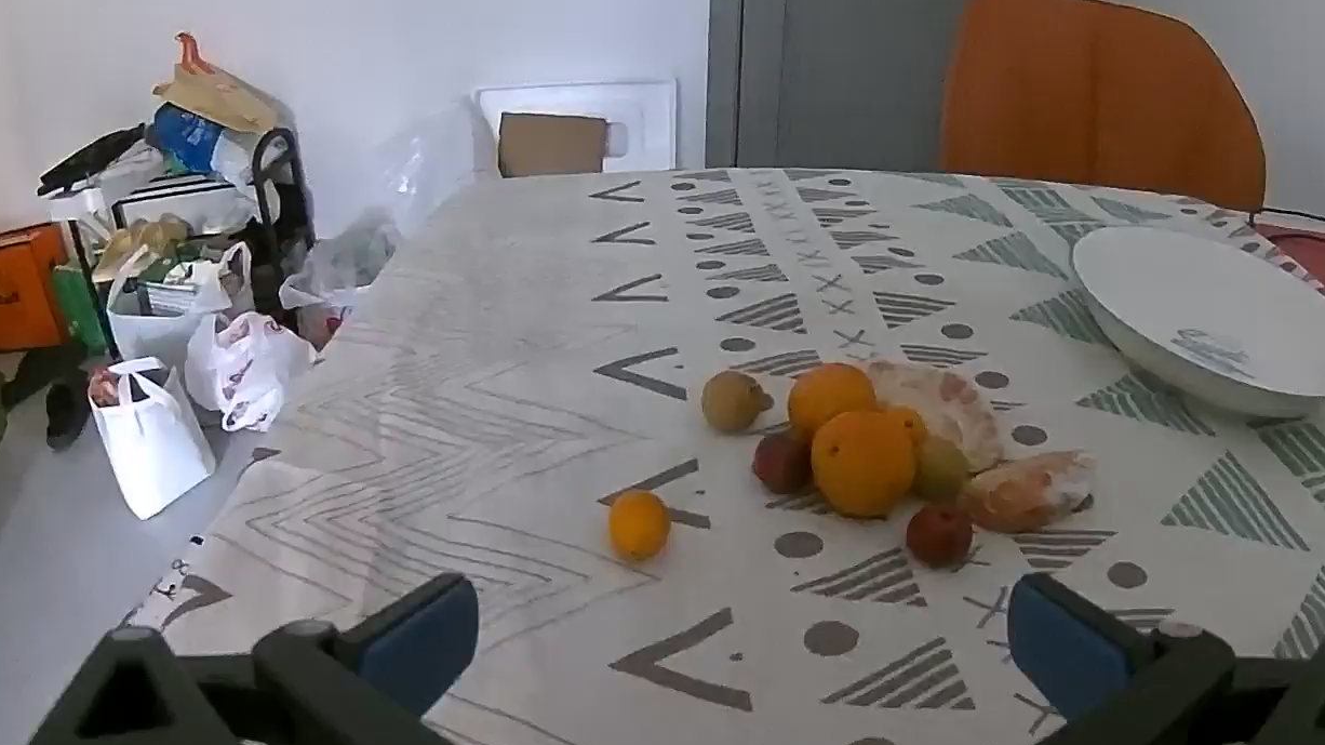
If something struck the white plate @ [1202, 315] on its left as seen in the photo, would the white plate @ [1202, 315] move toward the middle or the edge of the frame? Format: JSON
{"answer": "the edge"}
If the camera pans right, does the white plate @ [1202, 315] leave the frame later or earlier than whatever is at the centre right now? Format: JSON
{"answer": "later"}
